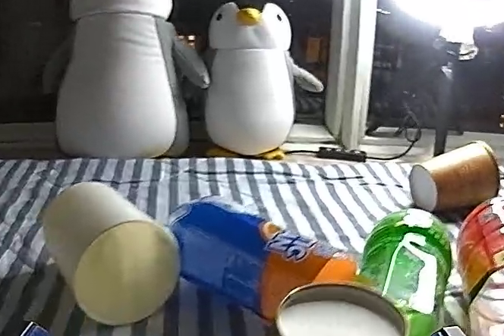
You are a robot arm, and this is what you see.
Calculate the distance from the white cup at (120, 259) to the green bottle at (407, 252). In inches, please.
6.8 in
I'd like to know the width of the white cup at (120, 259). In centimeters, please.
6.8 cm
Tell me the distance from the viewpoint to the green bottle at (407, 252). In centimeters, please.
27.1 cm
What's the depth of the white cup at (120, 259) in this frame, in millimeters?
272 mm
